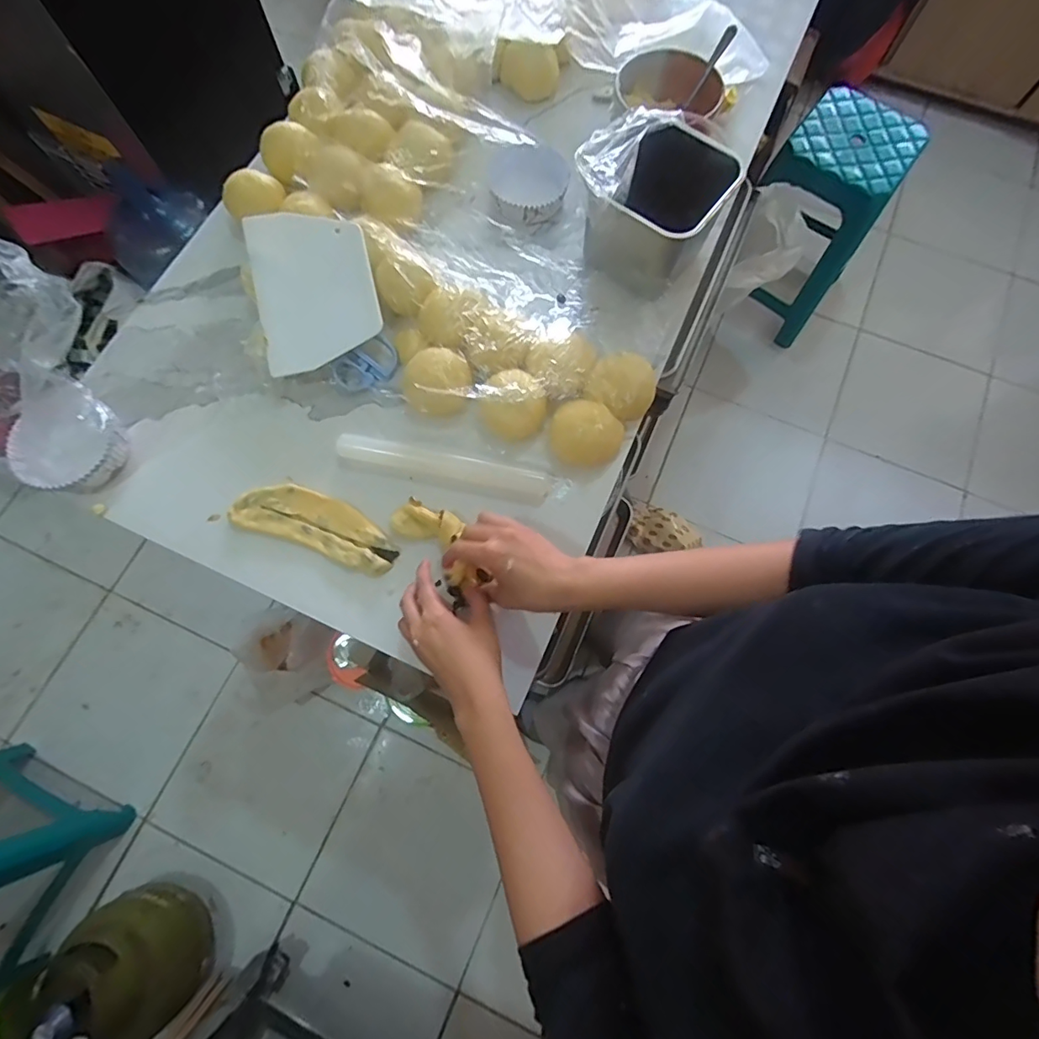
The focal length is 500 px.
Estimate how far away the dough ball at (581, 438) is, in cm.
53.4
